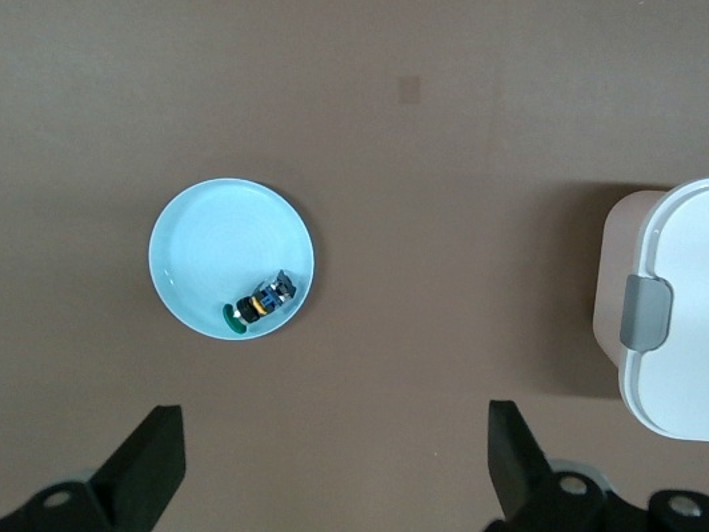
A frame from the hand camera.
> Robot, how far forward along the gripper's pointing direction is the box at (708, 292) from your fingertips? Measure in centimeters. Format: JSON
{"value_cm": 26.5}
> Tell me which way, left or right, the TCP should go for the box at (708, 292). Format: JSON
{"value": "right"}
